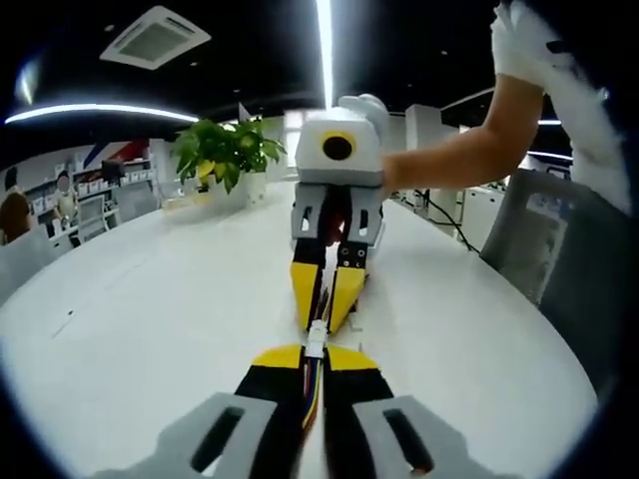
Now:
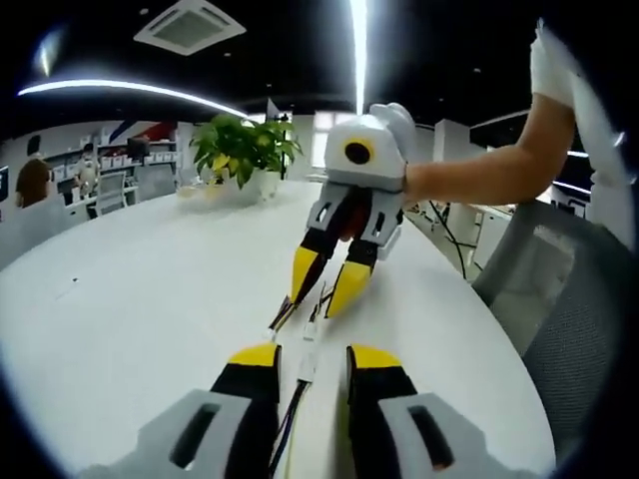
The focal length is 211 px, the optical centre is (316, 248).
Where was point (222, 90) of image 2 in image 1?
[190, 101]
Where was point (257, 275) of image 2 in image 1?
[273, 276]
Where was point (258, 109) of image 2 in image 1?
[228, 116]
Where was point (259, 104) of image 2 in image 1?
[228, 111]
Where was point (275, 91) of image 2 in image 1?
[242, 96]
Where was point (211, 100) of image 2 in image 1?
[180, 112]
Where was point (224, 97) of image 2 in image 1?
[193, 108]
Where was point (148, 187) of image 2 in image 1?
[128, 208]
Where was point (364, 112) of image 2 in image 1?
[333, 106]
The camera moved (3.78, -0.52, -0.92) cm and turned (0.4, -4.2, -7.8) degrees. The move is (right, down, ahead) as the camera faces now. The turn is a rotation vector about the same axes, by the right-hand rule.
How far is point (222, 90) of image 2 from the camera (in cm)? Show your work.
Same point in image 1: (190, 101)
Lens distortion: too large to triangulate
Estimated depth ≈ 346.8 cm
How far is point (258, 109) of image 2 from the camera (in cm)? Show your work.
Same point in image 1: (228, 116)
Lens distortion: too large to triangulate
Estimated depth ≈ 490.4 cm
